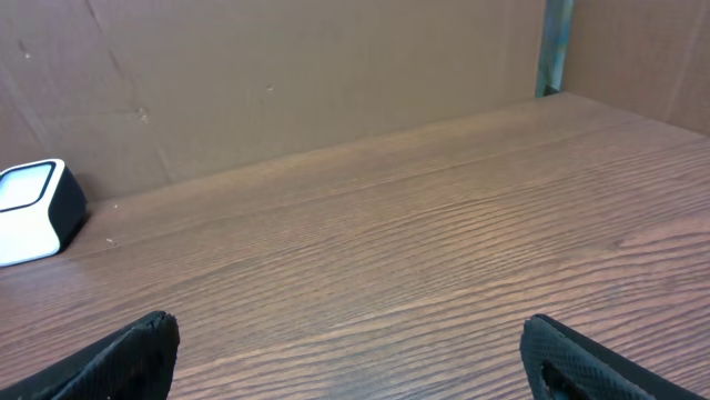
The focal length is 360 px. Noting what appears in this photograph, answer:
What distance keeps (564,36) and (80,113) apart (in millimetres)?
789

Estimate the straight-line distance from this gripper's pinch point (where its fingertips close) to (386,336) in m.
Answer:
0.20

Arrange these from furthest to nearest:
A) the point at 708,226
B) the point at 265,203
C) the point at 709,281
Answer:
the point at 265,203 → the point at 708,226 → the point at 709,281

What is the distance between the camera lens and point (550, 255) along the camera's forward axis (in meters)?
0.33

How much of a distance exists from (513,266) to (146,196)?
531 mm

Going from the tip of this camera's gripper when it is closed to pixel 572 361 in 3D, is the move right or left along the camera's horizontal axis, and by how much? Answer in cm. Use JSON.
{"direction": "right", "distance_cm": 4.6}

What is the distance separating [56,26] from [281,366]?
517 millimetres

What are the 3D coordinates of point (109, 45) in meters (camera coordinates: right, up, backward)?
(-0.329, 0.208, -0.484)

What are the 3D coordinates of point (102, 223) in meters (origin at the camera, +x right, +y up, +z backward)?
(-0.357, -0.036, -0.512)

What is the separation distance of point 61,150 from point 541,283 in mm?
657

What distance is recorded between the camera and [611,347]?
0.25m

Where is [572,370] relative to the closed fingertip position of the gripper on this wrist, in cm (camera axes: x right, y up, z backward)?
(4.6, -0.1, 2.1)

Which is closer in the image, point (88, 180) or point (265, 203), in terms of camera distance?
point (265, 203)

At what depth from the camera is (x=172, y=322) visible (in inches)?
3.69

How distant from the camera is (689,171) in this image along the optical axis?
40.8cm

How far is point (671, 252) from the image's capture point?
0.31 meters

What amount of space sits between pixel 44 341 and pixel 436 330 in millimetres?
355

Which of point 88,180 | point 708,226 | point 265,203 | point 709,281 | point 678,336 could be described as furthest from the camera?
point 88,180

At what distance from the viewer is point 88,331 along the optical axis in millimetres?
333

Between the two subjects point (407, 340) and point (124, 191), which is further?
point (124, 191)

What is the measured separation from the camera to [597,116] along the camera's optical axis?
567 millimetres

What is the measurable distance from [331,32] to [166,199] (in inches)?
13.95

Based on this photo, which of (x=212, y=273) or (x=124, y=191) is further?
(x=124, y=191)

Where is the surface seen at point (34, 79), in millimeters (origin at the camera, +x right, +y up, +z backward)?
(-431, 162, -485)

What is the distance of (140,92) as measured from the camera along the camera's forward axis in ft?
1.71

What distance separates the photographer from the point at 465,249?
352 mm

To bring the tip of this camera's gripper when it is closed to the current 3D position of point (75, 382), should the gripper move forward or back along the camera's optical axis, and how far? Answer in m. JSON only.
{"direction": "back", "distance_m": 0.033}
